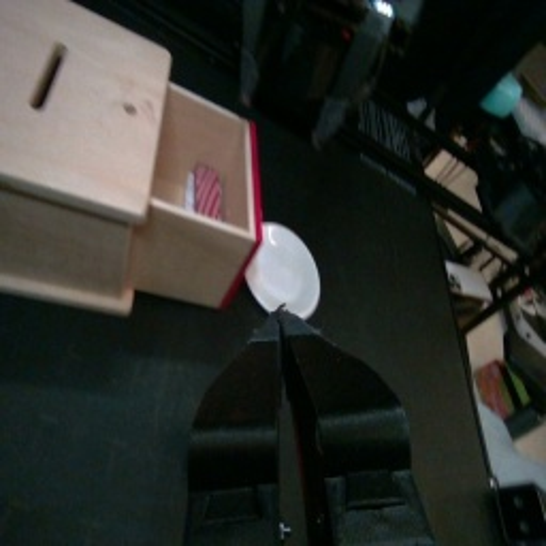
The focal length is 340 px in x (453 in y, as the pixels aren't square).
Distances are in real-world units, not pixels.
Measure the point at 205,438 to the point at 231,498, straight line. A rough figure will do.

1cm

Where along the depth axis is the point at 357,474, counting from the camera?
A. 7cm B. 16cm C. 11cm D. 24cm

A

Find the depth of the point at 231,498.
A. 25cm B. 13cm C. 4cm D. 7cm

D

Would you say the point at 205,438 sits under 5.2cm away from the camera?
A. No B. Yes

A

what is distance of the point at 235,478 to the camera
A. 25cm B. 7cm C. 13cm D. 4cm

B

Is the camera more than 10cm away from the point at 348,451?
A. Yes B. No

B

